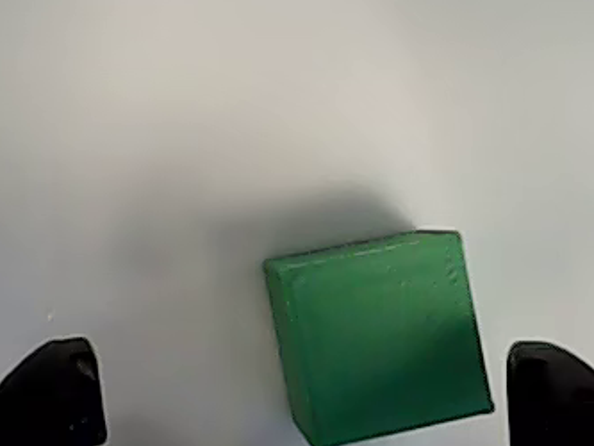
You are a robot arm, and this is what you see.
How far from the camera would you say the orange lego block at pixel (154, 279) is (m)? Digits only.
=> orange lego block not found
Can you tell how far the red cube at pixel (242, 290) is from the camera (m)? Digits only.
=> red cube not visible
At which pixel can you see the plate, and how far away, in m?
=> no plate visible
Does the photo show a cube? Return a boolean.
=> true
